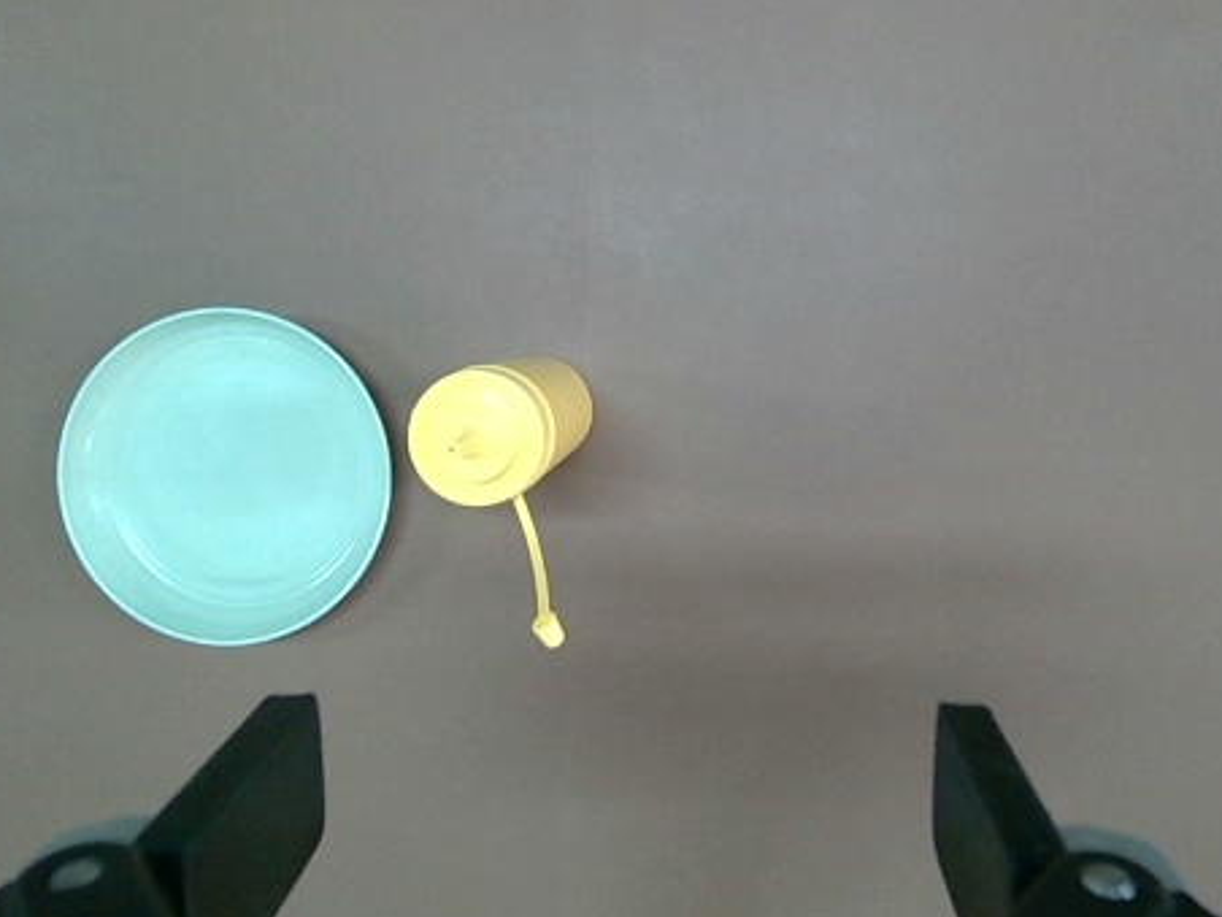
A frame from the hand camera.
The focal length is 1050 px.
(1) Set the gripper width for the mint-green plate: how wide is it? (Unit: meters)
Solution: roughly 0.196 meters
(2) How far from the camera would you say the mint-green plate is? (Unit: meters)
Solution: The camera is 0.626 meters from the mint-green plate.
